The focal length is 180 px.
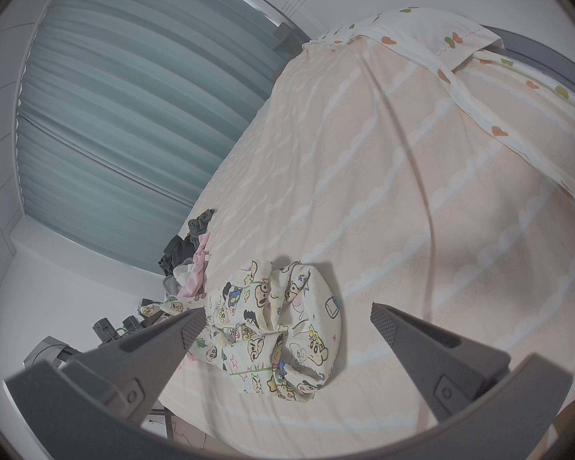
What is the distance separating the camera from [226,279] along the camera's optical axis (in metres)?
0.462

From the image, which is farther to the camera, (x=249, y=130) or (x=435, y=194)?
(x=249, y=130)

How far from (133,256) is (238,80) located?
8.331ft

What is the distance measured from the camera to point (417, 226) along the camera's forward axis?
0.160 m

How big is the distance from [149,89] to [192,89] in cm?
34.3

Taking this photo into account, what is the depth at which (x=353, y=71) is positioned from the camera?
205 mm

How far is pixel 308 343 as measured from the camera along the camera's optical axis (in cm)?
19.7

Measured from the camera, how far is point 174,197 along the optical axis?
5.143ft

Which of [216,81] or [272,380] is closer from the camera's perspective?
[272,380]

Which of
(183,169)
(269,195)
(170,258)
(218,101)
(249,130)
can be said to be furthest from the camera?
(183,169)

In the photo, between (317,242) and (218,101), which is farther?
(218,101)

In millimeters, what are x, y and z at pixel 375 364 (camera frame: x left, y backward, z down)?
(-89, -145, 137)

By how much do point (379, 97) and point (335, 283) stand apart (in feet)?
0.838

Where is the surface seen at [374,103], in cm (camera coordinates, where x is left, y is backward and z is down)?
(-11.9, -19.2, -17.1)

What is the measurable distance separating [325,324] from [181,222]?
79.93 inches

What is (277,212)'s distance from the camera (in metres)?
0.373

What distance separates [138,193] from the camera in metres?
1.410

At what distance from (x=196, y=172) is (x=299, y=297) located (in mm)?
1605

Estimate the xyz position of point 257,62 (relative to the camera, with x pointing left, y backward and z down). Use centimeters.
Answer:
(22.4, -99.9, -126.6)

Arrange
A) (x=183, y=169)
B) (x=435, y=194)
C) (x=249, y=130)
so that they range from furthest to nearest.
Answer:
(x=183, y=169) → (x=249, y=130) → (x=435, y=194)

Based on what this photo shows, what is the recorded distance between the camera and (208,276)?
568 mm

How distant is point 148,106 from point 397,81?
1.620 metres

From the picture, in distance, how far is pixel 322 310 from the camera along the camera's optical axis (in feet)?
0.632
